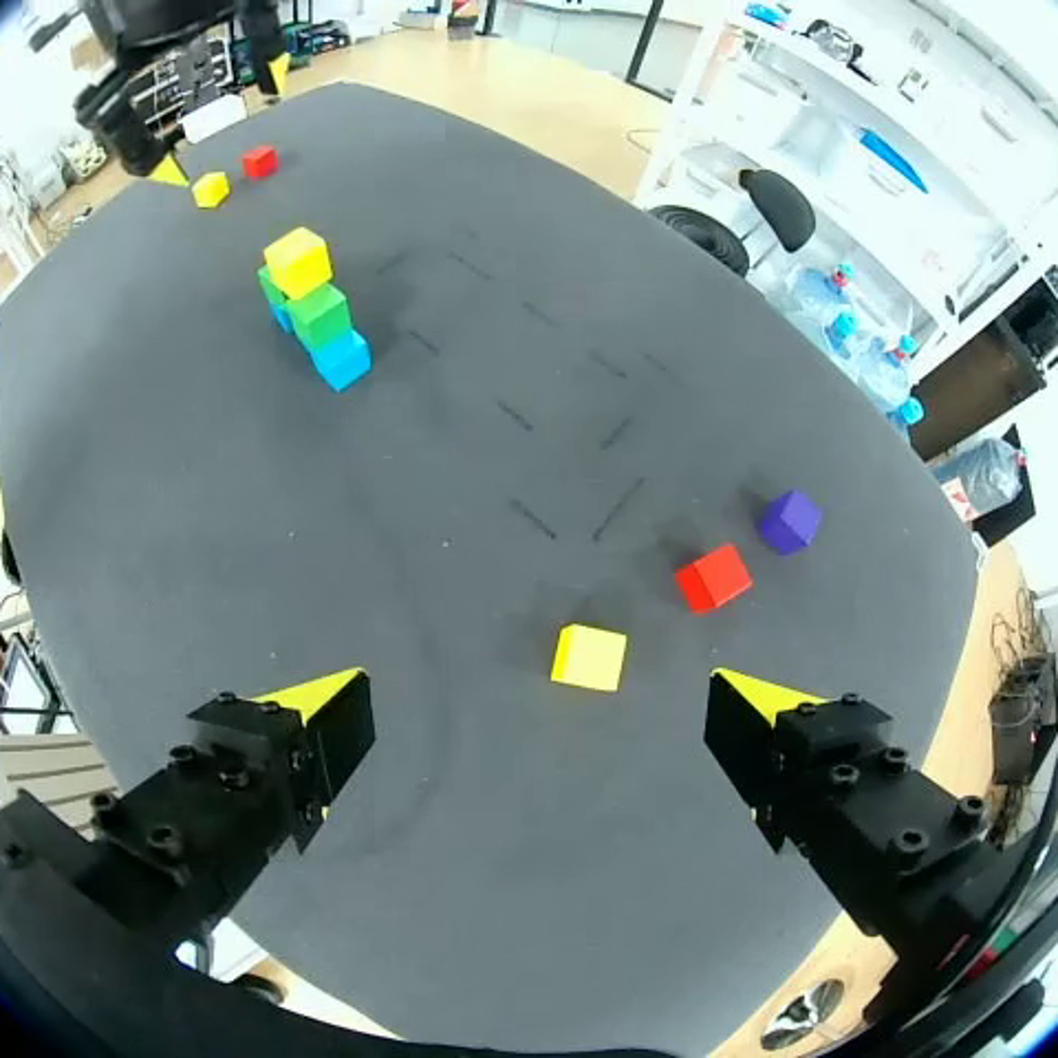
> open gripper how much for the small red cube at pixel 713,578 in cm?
4
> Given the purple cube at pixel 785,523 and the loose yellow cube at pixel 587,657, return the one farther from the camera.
purple cube
